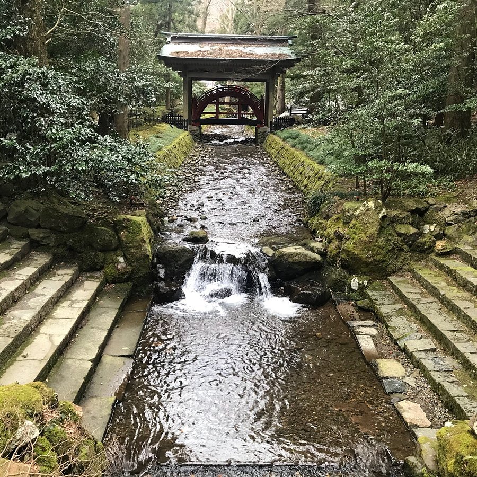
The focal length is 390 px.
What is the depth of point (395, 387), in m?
5.168
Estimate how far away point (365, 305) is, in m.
7.164
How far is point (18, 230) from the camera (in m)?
7.035
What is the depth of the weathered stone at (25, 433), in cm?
277.5
